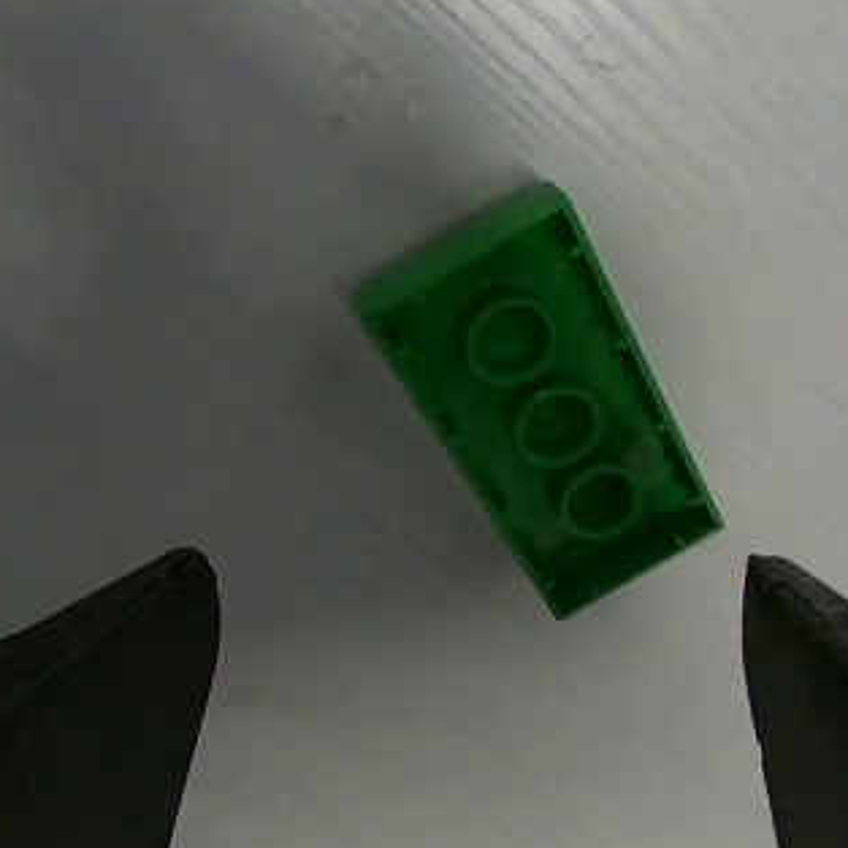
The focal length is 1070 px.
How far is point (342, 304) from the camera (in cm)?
15.2
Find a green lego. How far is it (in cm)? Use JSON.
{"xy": [499, 326], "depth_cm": 15.0}
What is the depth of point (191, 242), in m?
0.142
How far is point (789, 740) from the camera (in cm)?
12.1
